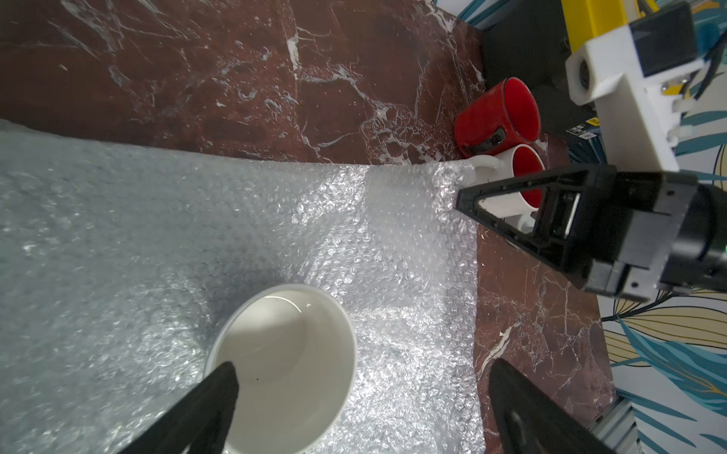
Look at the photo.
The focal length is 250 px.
Input: With x increasing rightward in the image, would sorting the list [the white mug @ <286, 339>, the red mug @ <498, 123>] by ascending x leave it unchanged?
A. no
B. yes
Output: B
Input: If this photo were flipped top-to-bottom, would the red mug @ <498, 123> appear to the left or right of the white mug @ <286, 339>?
A. left
B. right
Output: B
